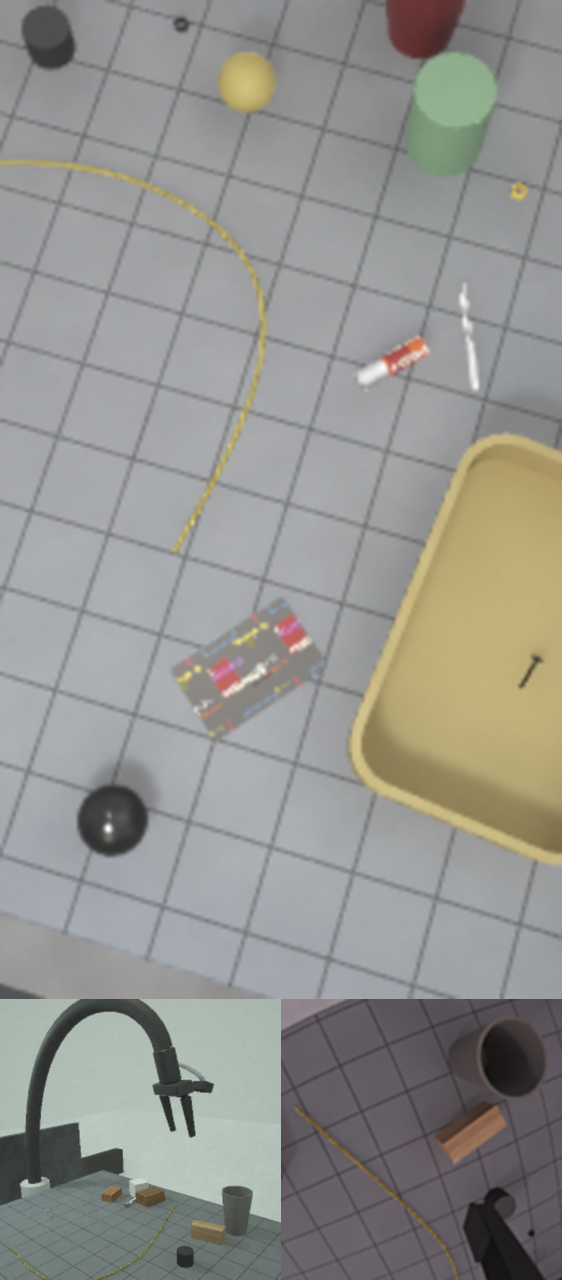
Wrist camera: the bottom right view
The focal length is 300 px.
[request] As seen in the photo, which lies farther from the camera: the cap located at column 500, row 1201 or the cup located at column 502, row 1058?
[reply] The cap
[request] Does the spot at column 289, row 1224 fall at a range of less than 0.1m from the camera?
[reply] No
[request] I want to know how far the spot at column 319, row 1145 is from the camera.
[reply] About 30.4cm
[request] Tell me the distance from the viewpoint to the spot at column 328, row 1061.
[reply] About 28.6cm
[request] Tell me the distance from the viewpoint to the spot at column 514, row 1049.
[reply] About 26.9cm
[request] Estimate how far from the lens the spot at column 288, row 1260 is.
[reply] About 32.8cm
